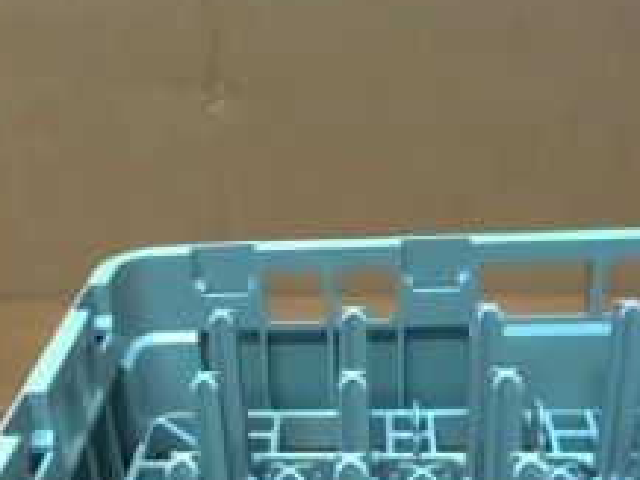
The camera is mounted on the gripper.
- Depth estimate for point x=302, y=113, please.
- 60.0 centimetres
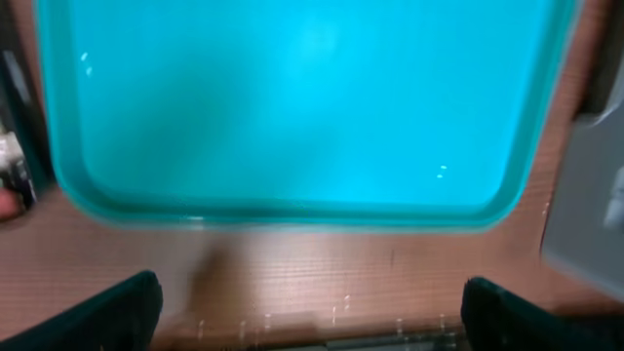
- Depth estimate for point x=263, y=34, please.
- 24.7 centimetres
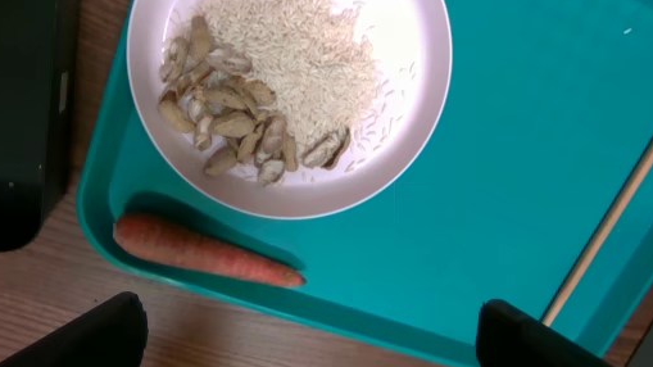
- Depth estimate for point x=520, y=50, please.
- 27.2 centimetres
